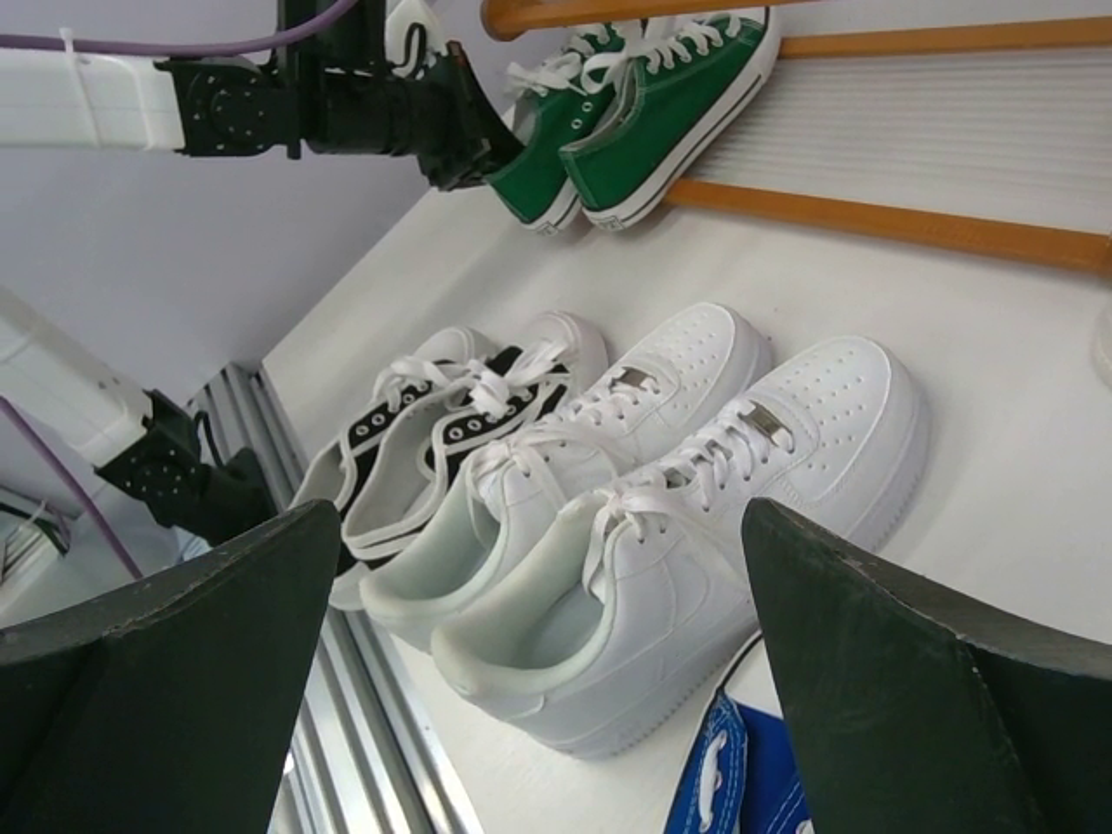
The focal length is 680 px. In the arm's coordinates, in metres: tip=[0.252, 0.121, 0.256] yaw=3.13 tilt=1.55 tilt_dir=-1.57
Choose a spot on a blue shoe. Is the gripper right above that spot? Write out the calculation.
Blue shoe: at (739, 786)
Spot straight below the gripper: (798, 750)
Error right in the picture ≈ -0.018 m
Error up in the picture ≈ -0.021 m
Picture right, in the arm's axes = (cos(yaw), sin(yaw)) = (cos(3.13), sin(3.13)) = (-1.000, 0.012)
Picture up, in the arm's axes = (-sin(yaw), cos(yaw)) = (-0.012, -1.000)
Move = error right · picture right + error up · picture up = -0.018 · (-1.000, 0.012) + (-0.021) · (-0.012, -1.000) = (0.018, 0.021) m
New position = tip + move = (0.252, 0.121) + (0.018, 0.021) = (0.270, 0.142) m
Distance to move = √(0.018² + 0.021²) = 0.028 m
Lined up (within 0.02 m)? 0.028 ≥ 0.02, so no
